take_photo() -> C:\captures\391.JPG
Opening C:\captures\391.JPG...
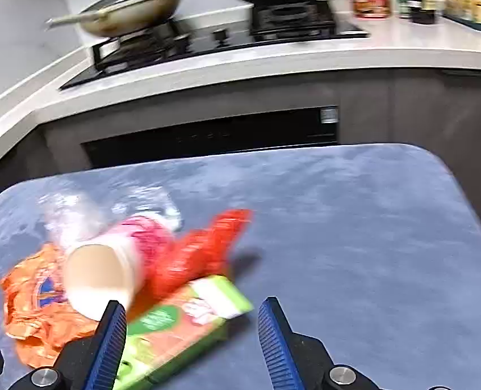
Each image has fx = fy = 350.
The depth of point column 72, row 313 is twenty-five centimetres.
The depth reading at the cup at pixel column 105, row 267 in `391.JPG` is twenty-two centimetres.
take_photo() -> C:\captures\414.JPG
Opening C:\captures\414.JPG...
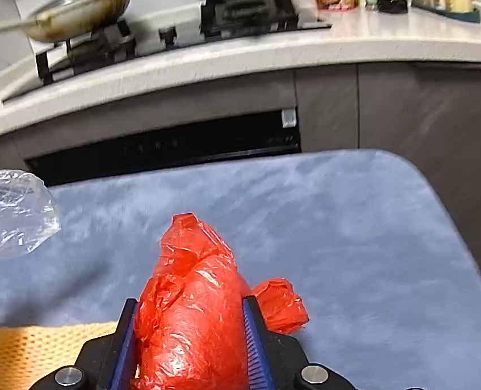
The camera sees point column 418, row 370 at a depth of eighteen centimetres.
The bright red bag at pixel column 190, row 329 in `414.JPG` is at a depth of ten centimetres.
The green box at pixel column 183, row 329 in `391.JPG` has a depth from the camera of twenty-two centimetres.
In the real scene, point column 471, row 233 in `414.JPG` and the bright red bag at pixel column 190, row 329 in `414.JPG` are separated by ninety-nine centimetres, point to point.
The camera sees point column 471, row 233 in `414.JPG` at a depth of eighty-three centimetres.
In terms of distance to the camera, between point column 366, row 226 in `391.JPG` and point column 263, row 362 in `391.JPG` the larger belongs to point column 366, row 226 in `391.JPG`.
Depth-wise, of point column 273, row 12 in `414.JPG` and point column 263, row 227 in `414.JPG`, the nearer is point column 263, row 227 in `414.JPG`.
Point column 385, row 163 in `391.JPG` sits forty centimetres from the camera.
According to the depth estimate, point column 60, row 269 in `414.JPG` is twenty-nine centimetres from the camera.
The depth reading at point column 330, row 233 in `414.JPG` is twenty-eight centimetres.
